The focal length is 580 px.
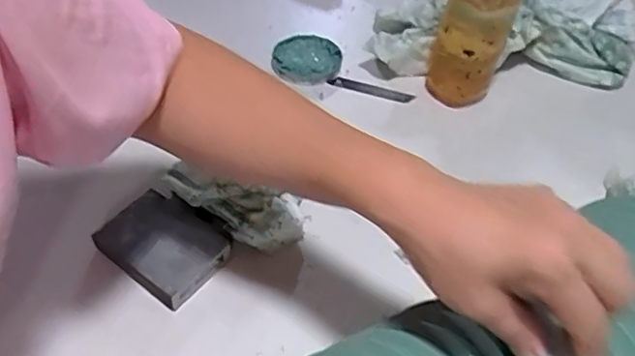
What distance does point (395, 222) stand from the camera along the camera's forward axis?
314mm

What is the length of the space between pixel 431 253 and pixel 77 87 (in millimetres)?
200

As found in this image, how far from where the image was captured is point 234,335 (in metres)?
0.471

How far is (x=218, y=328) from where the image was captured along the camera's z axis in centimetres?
47.4

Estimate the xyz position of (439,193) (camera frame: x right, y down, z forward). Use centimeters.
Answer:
(6.6, 0.9, 31.5)

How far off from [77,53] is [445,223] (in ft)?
0.689

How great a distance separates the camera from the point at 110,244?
49.9 cm

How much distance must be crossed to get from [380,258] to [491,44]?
0.256 m

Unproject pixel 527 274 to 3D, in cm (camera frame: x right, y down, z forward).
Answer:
(10.0, 4.6, 27.9)

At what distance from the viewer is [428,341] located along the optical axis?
0.349 metres

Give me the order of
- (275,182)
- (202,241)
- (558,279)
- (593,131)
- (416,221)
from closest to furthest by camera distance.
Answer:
(558,279), (416,221), (275,182), (202,241), (593,131)

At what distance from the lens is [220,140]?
1.209ft

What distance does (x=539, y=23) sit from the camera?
67.0 centimetres

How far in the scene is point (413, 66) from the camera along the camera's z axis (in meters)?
0.700

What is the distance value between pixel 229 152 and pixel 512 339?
0.642 ft

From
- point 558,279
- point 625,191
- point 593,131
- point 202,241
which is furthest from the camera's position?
point 593,131

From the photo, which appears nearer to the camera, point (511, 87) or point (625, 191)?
point (625, 191)

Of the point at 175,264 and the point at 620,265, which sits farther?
the point at 175,264

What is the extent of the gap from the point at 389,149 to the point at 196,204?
238 millimetres

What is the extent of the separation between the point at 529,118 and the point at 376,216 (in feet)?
1.382

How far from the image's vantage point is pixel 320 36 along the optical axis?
0.741m

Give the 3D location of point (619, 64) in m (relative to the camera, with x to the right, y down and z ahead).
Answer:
(0.355, -0.133, 0.683)

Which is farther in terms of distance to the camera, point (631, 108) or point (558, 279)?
point (631, 108)
